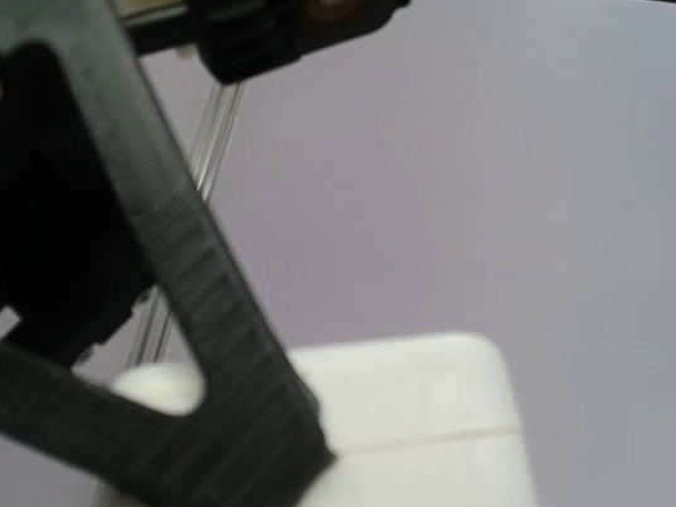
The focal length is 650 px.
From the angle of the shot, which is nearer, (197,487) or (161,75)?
(197,487)

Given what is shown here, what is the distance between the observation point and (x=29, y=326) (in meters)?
0.141

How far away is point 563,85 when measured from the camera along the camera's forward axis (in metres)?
0.711

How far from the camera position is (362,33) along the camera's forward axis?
0.511 ft

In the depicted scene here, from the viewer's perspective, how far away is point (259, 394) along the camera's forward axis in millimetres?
71

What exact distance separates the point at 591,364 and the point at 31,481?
0.621m

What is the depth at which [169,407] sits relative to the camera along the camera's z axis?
0.073m

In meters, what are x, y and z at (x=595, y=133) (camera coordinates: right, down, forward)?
(0.286, -0.133, 0.686)

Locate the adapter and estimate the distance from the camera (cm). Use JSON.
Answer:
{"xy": [422, 439], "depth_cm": 7.3}

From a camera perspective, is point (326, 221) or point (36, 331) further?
point (326, 221)

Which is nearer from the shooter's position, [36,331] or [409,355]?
[409,355]

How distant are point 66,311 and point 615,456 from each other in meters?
0.603

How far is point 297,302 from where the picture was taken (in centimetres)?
76.8

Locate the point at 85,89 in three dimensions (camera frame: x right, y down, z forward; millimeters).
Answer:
(-30, -20, 73)

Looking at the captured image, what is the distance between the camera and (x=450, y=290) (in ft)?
2.311

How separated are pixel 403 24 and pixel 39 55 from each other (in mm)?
788

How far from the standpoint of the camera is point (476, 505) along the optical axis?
2.75 inches

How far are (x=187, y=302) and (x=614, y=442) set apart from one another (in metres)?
0.636
